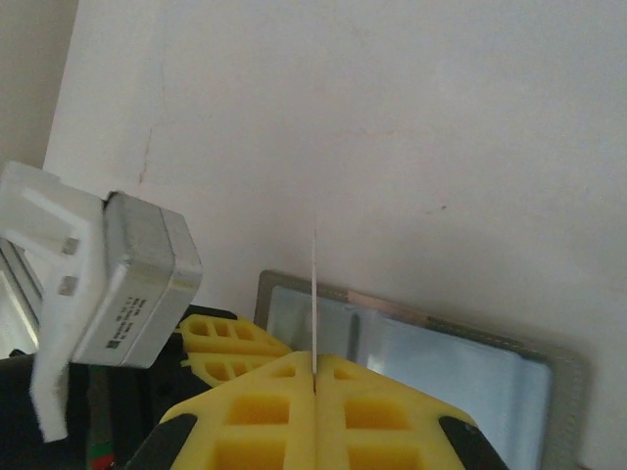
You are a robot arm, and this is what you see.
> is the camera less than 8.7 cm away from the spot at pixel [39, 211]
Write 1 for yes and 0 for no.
0
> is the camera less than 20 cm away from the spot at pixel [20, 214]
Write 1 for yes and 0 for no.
1
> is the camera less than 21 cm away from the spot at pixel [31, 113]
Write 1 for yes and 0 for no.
0
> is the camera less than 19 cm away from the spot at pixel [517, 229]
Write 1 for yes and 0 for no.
1
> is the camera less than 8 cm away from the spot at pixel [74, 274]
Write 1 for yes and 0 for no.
0
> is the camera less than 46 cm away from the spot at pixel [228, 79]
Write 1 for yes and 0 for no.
1
